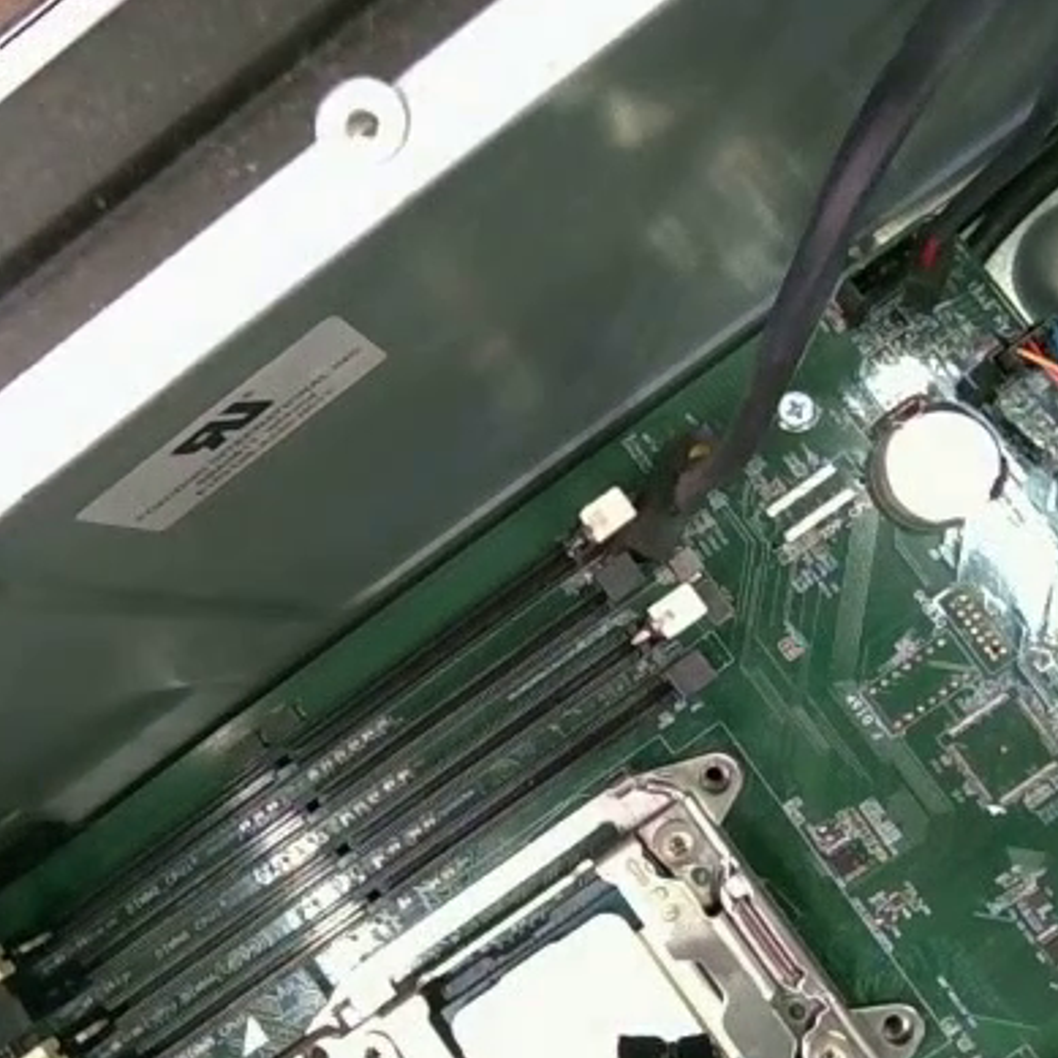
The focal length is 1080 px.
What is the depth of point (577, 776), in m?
0.20
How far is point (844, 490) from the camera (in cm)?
20.0
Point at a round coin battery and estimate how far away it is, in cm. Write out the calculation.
Position in the image: (928, 461)
Edge pixels: (873, 499), (997, 437)
Apparent span = √((997 - 873)² + (499 - 437)²) = 139 px
Actual span ≈ 2.4 cm
Depth = focal length × actual span / apparent span = 1080 × 2.4 / 139 = 18.6 cm
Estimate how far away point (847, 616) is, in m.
0.20
